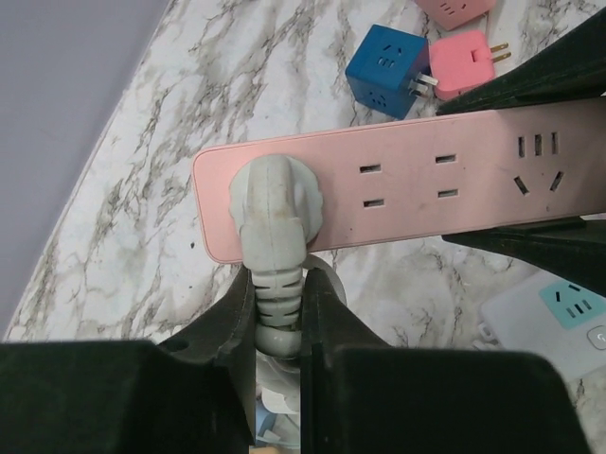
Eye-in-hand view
The distance from the camera to pixel (176,335) is 82mm.
In this image, the depth of pixel (576,88) is roughly 124mm.
Comparing how far pixel (469,216) and pixel (28,317) are from the camera, the nearer is pixel (469,216).
